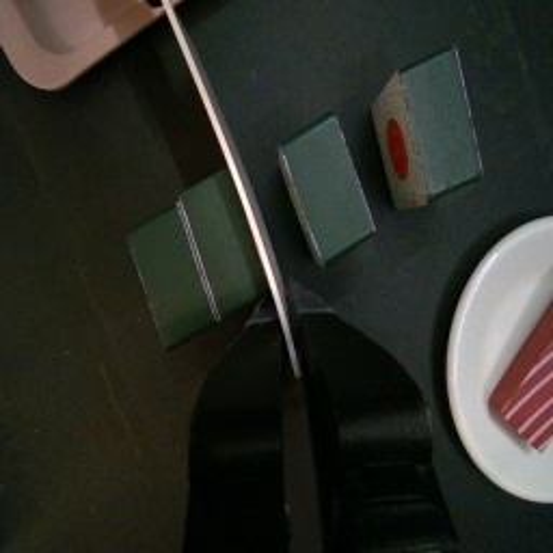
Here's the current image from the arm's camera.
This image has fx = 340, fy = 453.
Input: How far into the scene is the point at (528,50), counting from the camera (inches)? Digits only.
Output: 6
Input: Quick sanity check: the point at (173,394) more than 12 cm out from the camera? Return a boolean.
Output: True
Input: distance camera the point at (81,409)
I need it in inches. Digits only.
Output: 6
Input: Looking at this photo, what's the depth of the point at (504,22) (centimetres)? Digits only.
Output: 16
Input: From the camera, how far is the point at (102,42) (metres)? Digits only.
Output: 0.15
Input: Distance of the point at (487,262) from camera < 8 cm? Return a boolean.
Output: False
